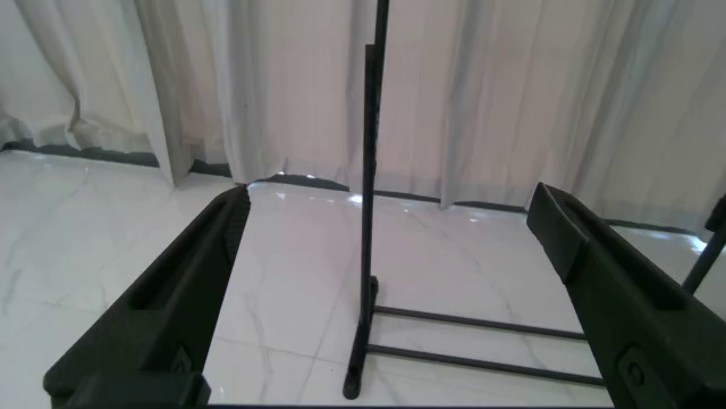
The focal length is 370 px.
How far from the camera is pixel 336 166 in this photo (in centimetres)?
168.6

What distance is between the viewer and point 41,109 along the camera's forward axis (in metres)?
1.873

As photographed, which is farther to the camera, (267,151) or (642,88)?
(267,151)

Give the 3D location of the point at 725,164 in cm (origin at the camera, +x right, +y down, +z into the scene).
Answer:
(135.0, -15.7, 135.5)

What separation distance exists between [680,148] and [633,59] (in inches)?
17.05

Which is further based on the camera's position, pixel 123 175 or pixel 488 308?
pixel 123 175

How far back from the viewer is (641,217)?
4.971 feet

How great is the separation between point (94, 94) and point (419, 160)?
158.4cm

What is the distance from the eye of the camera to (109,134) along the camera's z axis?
1.871m

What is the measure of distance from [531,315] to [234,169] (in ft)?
4.427

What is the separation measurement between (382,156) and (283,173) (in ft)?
1.632

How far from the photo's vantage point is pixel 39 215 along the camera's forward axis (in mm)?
1463

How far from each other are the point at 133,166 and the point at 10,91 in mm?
740

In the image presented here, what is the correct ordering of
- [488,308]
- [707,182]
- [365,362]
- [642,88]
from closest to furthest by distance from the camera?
1. [365,362]
2. [488,308]
3. [642,88]
4. [707,182]

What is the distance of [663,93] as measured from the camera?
128.8 centimetres

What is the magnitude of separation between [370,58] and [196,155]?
1.460 m

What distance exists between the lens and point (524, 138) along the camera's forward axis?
1490 millimetres

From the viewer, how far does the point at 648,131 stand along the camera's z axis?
1.361 metres

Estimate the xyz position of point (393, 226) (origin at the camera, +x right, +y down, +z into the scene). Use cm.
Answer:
(12.7, 8.3, 149.8)

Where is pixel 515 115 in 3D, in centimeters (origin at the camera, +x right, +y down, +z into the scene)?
(61.1, -36.2, 145.6)

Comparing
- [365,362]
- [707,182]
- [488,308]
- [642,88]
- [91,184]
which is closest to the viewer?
[365,362]

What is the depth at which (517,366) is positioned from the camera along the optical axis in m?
0.929
